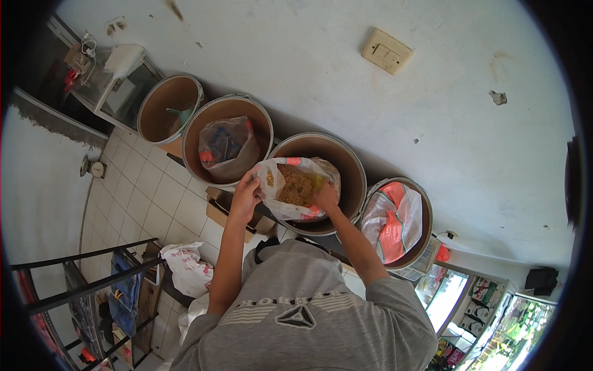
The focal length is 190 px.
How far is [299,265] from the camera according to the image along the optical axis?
381 mm

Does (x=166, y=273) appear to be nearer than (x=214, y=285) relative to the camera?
No

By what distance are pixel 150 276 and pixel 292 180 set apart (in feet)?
4.881

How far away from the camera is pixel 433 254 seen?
935 mm

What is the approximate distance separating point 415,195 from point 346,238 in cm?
36.3

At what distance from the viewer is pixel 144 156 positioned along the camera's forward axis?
1.478 metres

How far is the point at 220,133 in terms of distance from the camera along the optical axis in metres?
0.876

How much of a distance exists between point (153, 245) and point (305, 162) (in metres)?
1.505

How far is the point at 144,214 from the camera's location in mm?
1402

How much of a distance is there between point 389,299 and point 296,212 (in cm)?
38.3

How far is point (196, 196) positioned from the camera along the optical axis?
56.69 inches

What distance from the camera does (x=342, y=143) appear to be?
685 millimetres

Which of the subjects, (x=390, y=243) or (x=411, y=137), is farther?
(x=390, y=243)

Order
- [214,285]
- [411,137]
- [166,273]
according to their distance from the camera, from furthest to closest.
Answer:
[166,273], [411,137], [214,285]

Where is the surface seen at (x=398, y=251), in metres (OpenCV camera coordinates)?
(0.412, 0.252, 0.617)

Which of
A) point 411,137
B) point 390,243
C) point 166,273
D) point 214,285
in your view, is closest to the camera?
point 214,285

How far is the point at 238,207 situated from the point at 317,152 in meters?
0.477

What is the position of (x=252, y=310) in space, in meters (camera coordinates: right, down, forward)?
(-0.059, 0.191, 0.239)

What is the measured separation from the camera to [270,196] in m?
0.517

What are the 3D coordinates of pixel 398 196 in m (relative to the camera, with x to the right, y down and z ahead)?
(0.391, 0.042, 0.614)

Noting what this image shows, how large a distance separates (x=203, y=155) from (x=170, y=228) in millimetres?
1055

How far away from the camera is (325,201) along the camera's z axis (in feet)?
1.996
